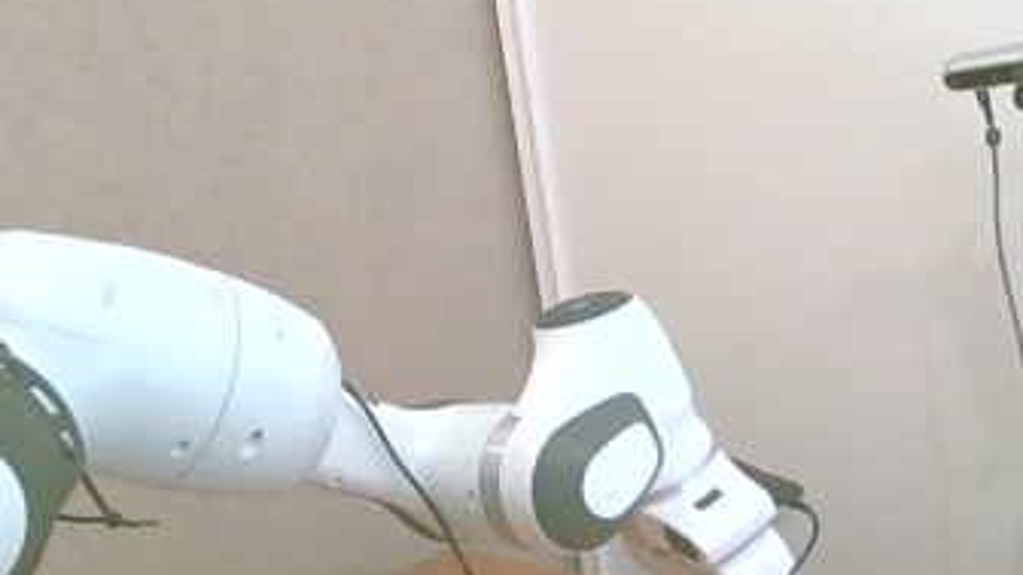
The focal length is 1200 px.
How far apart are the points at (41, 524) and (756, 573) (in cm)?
46.0
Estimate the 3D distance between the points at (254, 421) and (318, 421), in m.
0.036
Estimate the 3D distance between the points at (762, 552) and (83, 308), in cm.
45.0
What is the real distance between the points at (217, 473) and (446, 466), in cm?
21.8
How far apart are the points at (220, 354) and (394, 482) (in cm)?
24.0
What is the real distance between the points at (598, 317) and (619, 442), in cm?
8.3
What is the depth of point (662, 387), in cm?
78.5
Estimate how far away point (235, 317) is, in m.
0.562
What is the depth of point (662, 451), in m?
0.767
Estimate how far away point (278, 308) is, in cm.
57.4
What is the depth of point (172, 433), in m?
0.537
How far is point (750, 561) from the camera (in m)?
0.792
